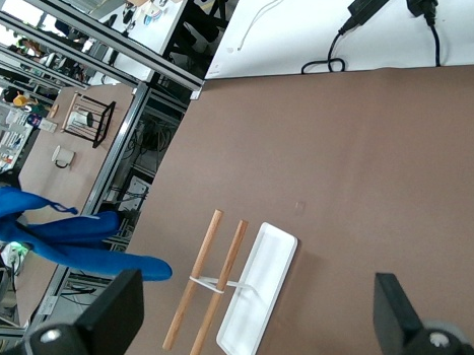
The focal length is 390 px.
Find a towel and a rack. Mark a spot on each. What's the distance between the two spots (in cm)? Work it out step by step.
Towel: pixel (57, 232), depth ~ 47.8 cm
Rack: pixel (221, 284), depth ~ 63.6 cm
Offset in the image plane ~ 21.4 cm
Depth offset = 63.6 - 47.8 = 15.8 cm
Straight-line distance = sqrt(offset in the image plane**2 + depth offset**2) = sqrt(21.4**2 + 15.8**2) = 26.6 cm
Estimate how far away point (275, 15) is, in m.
1.106
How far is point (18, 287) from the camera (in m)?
1.988
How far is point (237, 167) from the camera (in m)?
0.938
